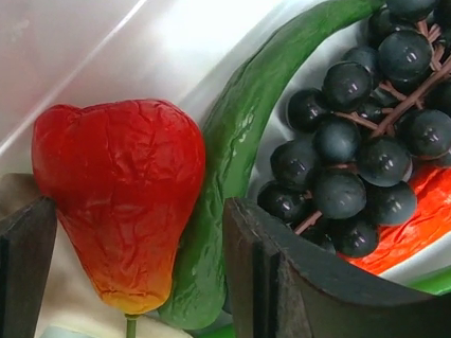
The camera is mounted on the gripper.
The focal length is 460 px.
sideways offset of the long green vegetable at [236, 121] from fingertips	Right: 3.6 centimetres
the long green vegetable at [236, 121] distance along gripper axis	3.5 centimetres
measured fingertip distance to the red chili at [118, 152]	2.2 centimetres
